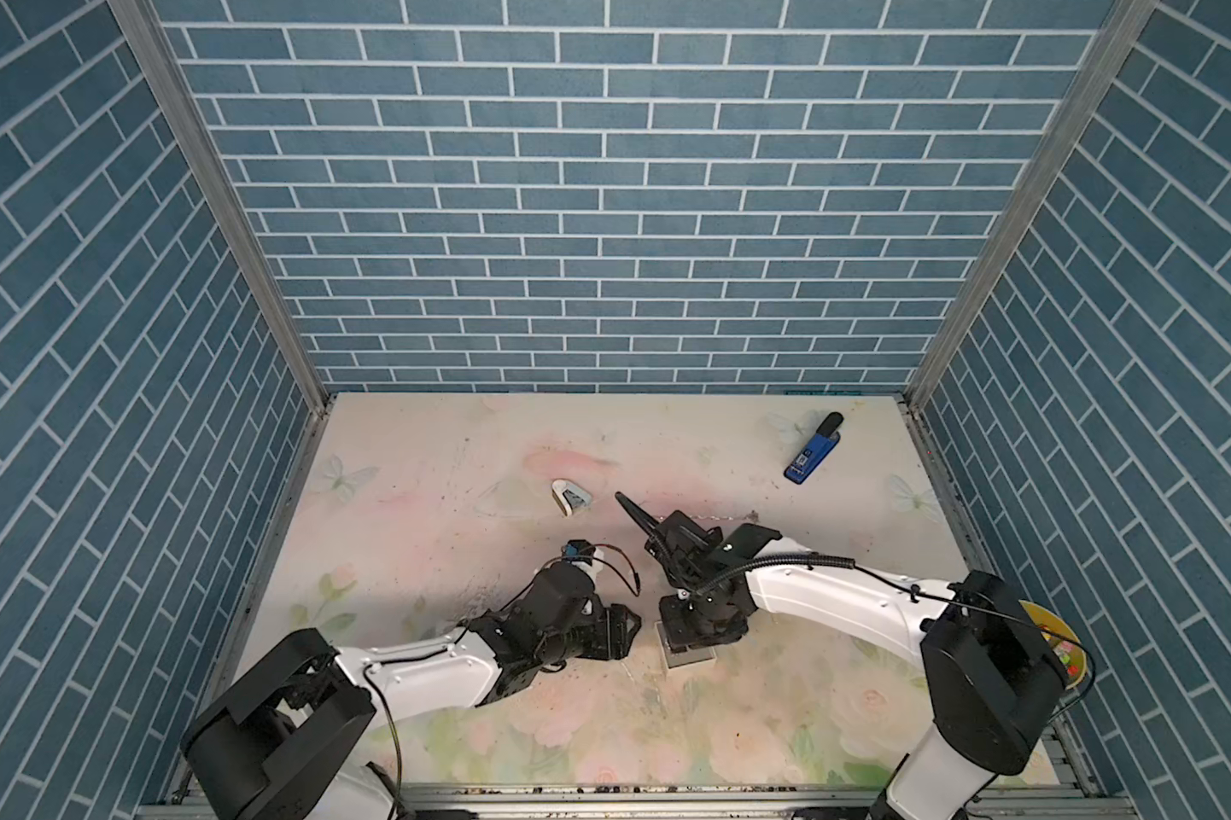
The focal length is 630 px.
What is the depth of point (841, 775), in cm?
80.9
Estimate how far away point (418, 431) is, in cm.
118.2
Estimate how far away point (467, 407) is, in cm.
122.5
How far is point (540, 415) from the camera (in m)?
1.224
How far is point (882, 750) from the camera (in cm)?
83.5
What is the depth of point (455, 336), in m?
1.164
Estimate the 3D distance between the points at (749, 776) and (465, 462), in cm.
67.4
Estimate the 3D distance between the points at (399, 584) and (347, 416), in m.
0.400
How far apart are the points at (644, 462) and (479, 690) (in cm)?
60.7
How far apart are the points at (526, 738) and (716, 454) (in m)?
0.585
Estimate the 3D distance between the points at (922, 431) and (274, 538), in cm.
124.0
